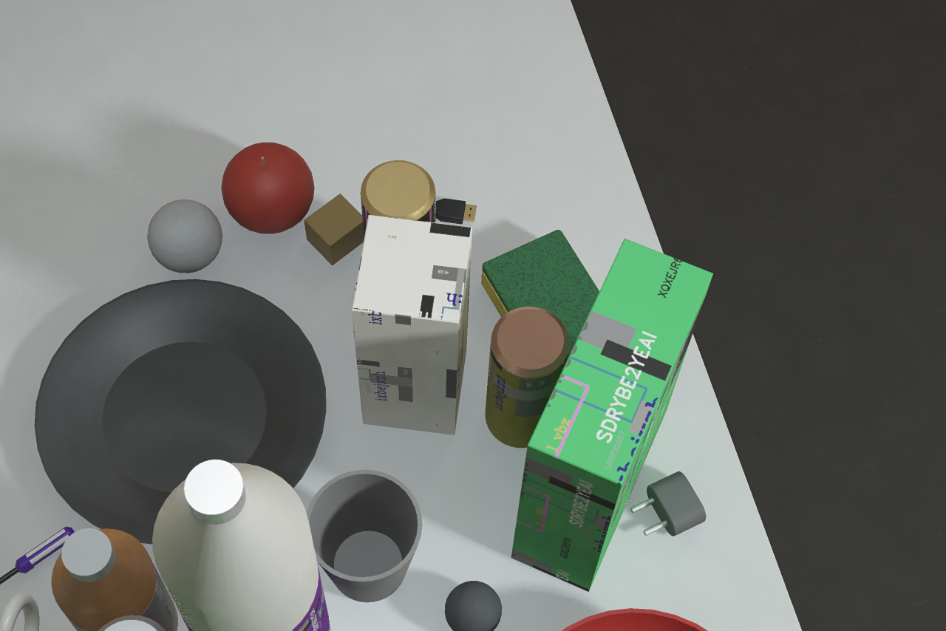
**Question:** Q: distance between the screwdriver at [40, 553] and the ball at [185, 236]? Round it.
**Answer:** 25 centimetres

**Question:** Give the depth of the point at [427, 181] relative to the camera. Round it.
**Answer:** 110 centimetres

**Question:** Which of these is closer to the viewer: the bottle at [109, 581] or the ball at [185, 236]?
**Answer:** The bottle

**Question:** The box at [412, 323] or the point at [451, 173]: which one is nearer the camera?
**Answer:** The box at [412, 323]

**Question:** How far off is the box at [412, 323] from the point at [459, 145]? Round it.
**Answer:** 31 centimetres

